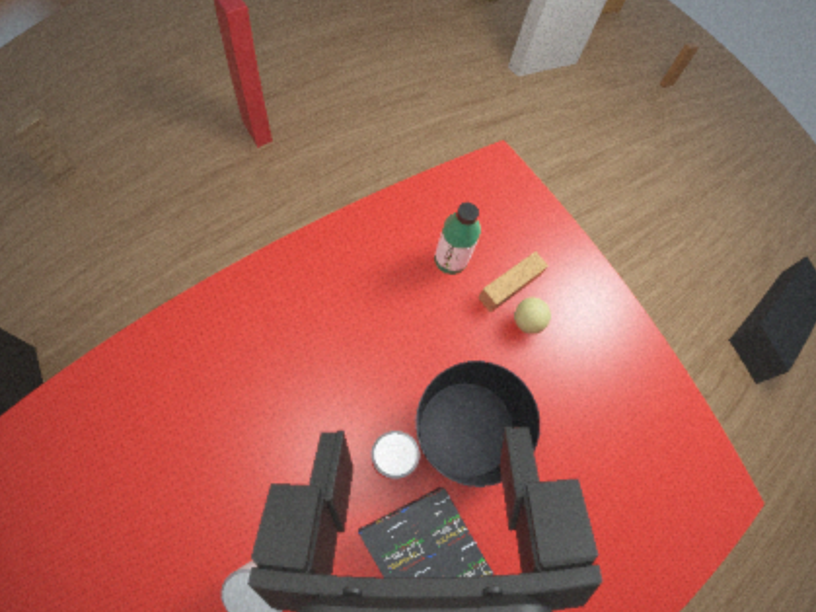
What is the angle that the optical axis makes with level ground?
Approx. 67 deg
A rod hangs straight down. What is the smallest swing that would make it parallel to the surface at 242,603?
Approx. 90 deg
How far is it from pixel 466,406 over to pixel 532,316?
Approx. 16.2 cm
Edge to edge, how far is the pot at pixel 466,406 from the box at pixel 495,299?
Approx. 10.9 cm
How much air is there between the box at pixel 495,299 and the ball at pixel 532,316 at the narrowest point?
Approx. 1.8 cm
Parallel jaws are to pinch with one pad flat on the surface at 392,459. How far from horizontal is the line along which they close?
Approx. 90 deg
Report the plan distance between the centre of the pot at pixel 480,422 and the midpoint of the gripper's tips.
Approx. 13.0 cm
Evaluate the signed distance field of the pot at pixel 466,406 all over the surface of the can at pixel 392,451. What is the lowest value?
Approx. 0.9 cm
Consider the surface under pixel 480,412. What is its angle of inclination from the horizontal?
Approx. 0 deg
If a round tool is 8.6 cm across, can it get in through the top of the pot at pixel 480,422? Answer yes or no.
Yes
